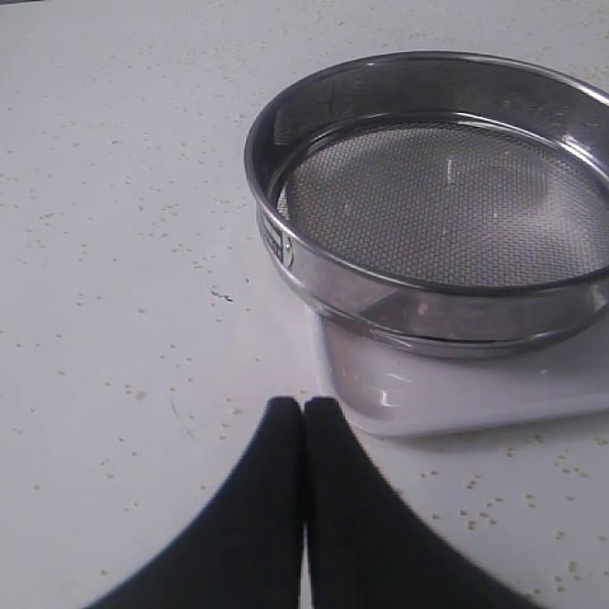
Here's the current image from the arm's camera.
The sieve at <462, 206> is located 25.7 centimeters from the end effector's fingertips.
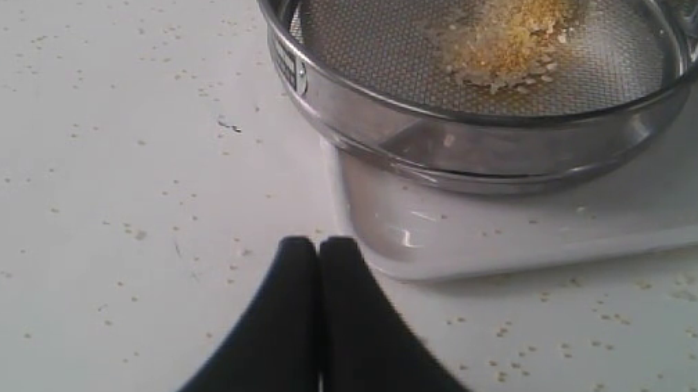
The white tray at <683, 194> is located 22.5 centimeters from the end effector's fingertips.
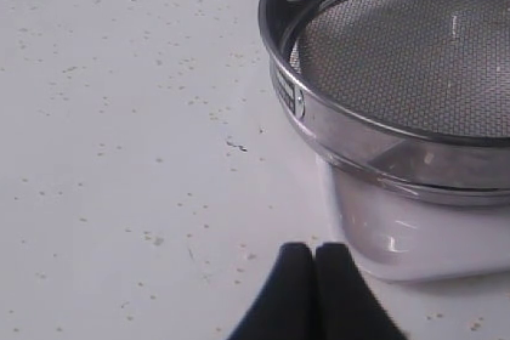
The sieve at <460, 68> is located 25.0 centimeters from the end effector's fingertips.
